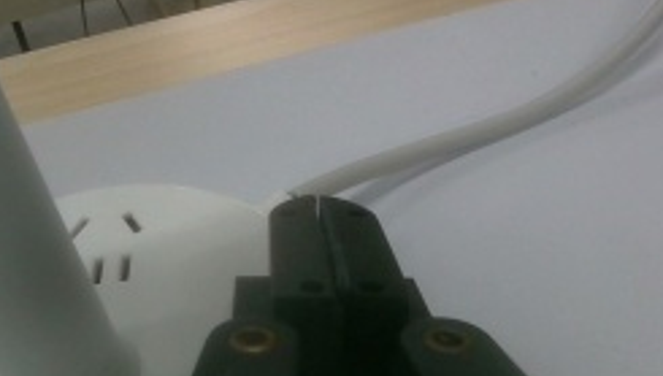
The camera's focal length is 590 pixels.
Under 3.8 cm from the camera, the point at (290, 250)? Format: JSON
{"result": false}
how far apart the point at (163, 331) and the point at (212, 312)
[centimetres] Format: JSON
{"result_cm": 1.1}
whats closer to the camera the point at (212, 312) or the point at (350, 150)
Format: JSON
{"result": "point at (212, 312)"}
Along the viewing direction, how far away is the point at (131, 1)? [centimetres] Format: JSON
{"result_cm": 126.4}
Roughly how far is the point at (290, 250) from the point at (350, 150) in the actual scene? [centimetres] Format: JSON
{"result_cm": 11.0}
